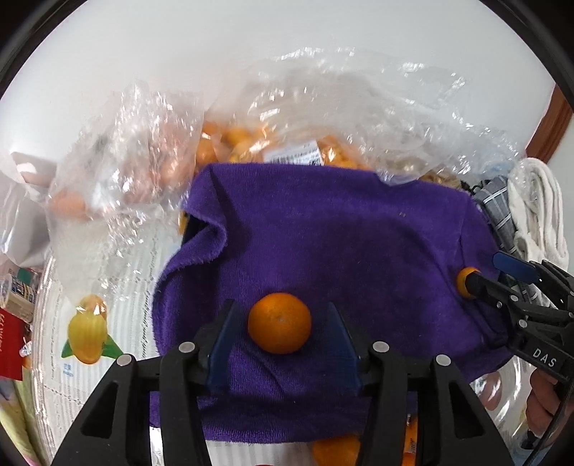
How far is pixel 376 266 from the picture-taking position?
0.18m

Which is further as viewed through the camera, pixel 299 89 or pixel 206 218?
pixel 299 89

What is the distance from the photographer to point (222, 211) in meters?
0.18

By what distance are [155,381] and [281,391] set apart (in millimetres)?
90

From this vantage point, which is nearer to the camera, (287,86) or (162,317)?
(162,317)

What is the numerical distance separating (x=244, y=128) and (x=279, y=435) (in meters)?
0.24

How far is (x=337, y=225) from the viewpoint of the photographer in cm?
19.9

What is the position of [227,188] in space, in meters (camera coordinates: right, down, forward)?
(-0.051, -0.054, 0.188)

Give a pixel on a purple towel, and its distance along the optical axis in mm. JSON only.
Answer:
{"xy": [323, 229], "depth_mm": 195}

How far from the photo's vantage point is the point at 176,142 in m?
0.17

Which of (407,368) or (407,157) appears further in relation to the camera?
(407,157)

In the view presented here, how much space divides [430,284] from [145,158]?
0.951ft

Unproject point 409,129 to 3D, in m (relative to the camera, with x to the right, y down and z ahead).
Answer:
(0.147, -0.141, 0.203)

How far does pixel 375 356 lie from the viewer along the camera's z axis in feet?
0.23

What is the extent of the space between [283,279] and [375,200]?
12.7cm

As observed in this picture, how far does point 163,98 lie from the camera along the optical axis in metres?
0.16

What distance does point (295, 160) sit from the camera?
202 millimetres

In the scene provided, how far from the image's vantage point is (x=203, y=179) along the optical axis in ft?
0.56
